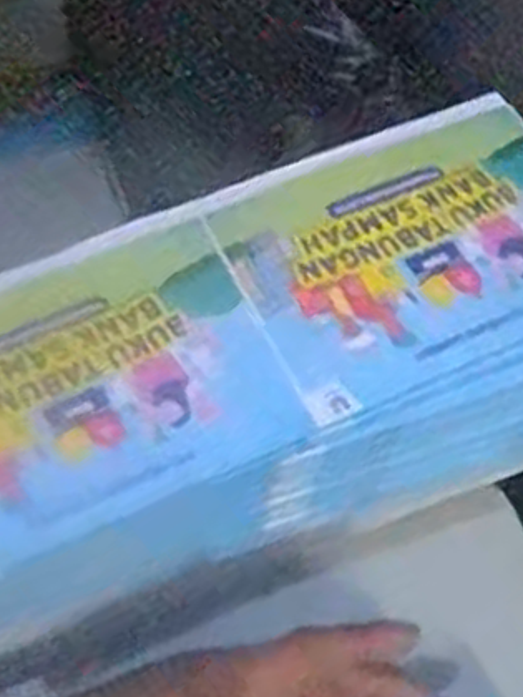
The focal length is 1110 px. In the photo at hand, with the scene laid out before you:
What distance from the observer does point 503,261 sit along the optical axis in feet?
1.473

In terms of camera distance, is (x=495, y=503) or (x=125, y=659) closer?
(x=125, y=659)

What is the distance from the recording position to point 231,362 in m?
0.428

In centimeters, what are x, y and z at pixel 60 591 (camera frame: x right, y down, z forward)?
(-7.6, 9.2, 43.4)

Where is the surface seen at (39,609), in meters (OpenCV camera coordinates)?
(-0.085, 0.100, 0.439)

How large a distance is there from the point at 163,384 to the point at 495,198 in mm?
164

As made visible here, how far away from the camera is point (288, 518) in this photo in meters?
0.454

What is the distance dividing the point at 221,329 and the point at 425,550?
16.2 centimetres

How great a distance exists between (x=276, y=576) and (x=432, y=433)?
10.6 centimetres

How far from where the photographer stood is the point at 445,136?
1.591 ft

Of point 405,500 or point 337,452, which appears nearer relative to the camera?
point 337,452

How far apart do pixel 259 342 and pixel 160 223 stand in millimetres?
71

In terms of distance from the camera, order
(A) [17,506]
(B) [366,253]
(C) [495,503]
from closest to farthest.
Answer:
(A) [17,506], (B) [366,253], (C) [495,503]

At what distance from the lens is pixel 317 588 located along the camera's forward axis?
51.1 cm

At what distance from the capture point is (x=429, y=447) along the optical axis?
0.447m

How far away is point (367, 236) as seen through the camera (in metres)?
0.455

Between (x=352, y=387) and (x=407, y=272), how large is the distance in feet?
0.192

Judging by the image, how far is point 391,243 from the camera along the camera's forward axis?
17.87 inches

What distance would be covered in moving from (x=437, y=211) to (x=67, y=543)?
0.654 feet

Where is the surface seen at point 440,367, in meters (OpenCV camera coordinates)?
(0.069, 0.007, 0.428)

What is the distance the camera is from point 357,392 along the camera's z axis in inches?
16.53

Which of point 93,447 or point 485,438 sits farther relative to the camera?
point 485,438

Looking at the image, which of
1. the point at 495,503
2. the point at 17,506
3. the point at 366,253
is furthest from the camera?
the point at 495,503
